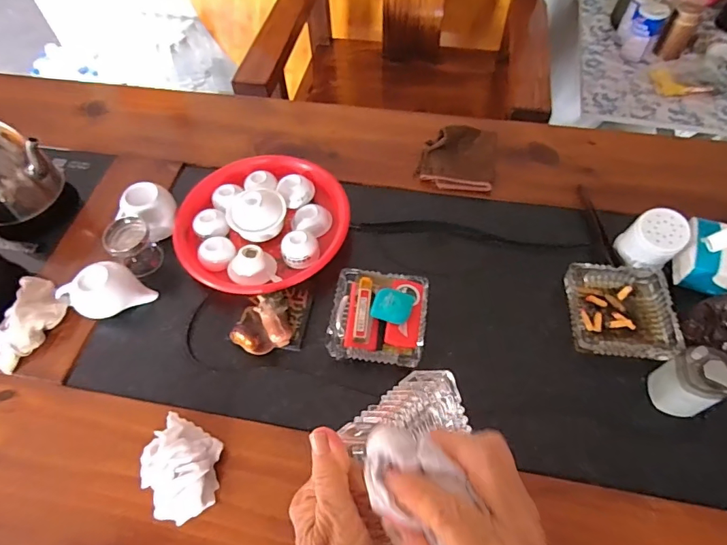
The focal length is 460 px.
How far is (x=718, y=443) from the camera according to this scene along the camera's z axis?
51.0 cm

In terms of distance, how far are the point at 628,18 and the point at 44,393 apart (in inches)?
56.28

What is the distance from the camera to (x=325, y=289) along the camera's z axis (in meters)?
0.650

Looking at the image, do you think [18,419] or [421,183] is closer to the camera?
[18,419]

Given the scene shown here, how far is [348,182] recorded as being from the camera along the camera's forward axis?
0.741m

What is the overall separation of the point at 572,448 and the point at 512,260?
10.04 inches

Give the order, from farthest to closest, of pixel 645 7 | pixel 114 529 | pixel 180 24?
pixel 180 24, pixel 645 7, pixel 114 529

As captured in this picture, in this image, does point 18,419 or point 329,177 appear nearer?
point 18,419

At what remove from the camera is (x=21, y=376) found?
593mm

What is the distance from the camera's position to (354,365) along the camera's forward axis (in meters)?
0.592

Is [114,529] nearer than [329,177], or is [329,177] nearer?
[114,529]

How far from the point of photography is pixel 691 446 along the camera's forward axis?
1.687 feet

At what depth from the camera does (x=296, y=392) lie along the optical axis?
0.568m

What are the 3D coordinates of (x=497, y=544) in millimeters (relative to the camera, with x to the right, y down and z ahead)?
(66, 133, 225)

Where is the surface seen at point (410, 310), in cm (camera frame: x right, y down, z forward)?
(6.0, 4.8, 57.8)

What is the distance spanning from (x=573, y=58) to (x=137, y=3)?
1.651m

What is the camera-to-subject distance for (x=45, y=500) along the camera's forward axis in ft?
1.681

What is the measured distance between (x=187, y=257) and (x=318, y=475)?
1.534ft

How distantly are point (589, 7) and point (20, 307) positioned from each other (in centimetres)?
150.6

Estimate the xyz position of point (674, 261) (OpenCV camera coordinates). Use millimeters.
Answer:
(423, -15, 623)

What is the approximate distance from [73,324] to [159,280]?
0.123 metres

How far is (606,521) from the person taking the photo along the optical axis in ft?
1.594

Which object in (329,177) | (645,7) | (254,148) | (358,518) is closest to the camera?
(358,518)
